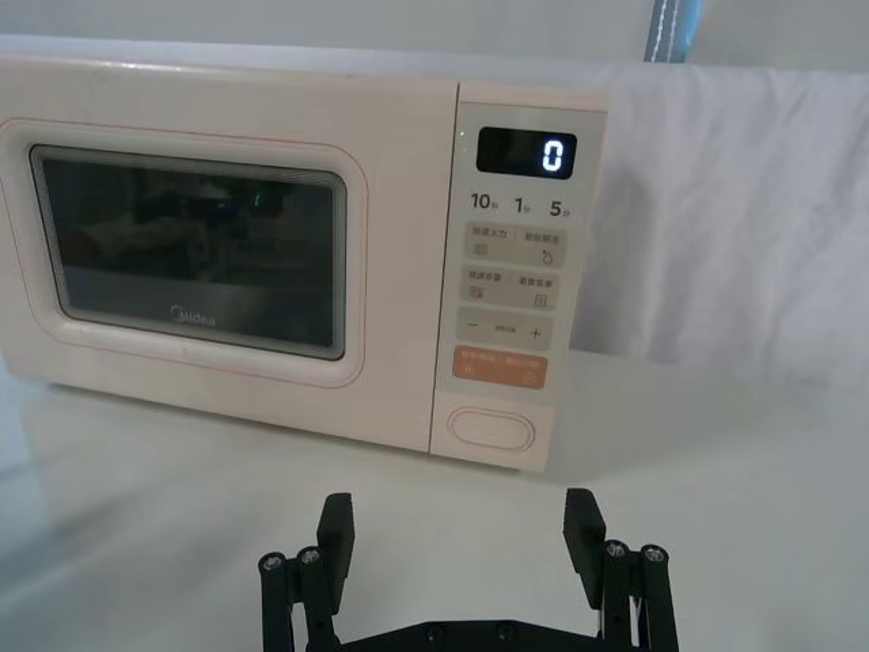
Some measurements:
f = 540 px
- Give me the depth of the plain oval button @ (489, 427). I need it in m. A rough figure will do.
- 0.36 m
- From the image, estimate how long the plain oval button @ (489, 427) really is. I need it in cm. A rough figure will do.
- 6 cm
